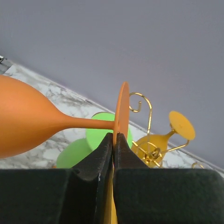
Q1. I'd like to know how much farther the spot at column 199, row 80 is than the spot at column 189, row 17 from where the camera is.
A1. about 123 millimetres

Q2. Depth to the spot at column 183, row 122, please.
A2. about 402 millimetres

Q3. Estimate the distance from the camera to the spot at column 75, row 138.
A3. about 631 millimetres

